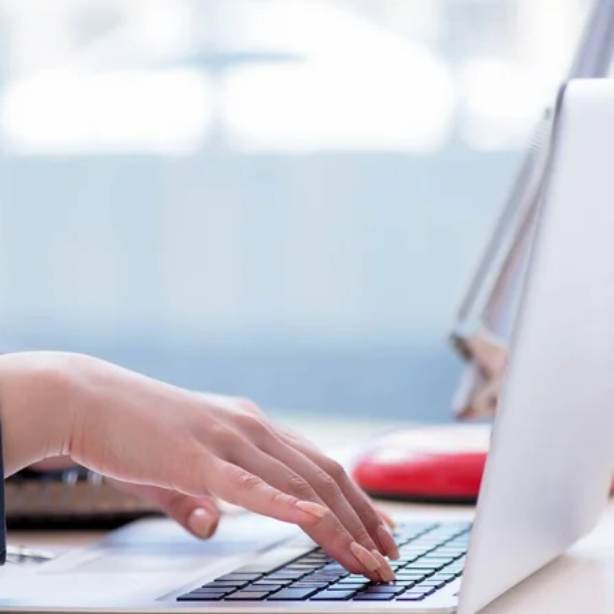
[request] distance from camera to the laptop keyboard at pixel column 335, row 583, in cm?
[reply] About 92.3 centimeters
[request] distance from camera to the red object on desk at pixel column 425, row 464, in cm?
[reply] About 129.1 centimeters
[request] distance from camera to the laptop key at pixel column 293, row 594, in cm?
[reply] About 90.1 centimeters
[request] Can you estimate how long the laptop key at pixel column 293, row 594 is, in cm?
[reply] About 2.0 centimeters
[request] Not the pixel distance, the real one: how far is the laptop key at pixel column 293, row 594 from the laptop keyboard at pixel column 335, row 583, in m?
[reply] About 0.030 meters
